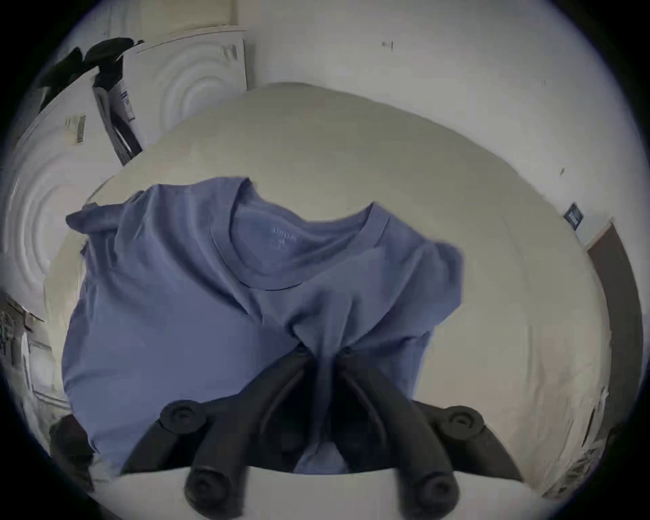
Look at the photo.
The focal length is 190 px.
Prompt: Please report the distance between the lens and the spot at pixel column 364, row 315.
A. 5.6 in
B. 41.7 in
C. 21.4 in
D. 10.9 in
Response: A

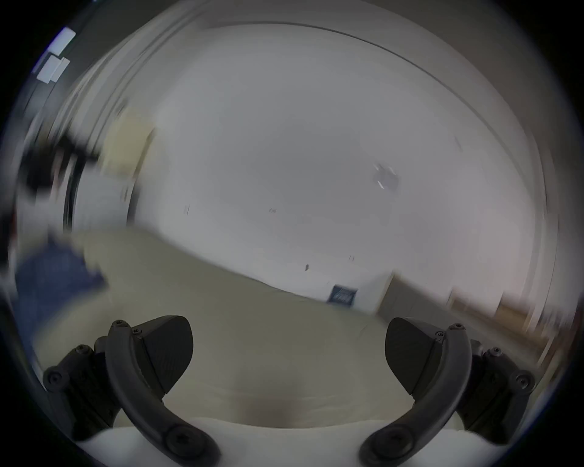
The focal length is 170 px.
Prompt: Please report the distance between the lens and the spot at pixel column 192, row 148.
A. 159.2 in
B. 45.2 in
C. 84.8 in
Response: B

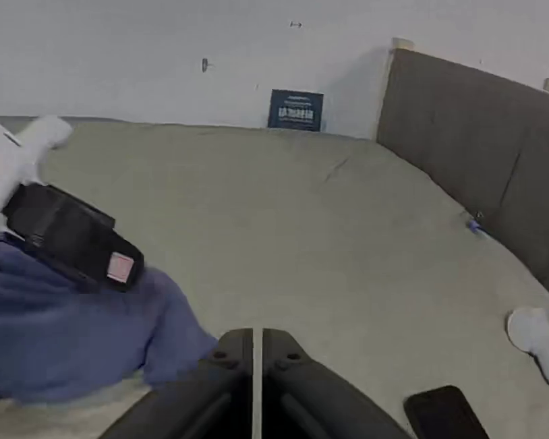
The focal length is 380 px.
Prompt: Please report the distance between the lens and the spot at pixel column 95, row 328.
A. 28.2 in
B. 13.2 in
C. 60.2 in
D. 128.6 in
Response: B

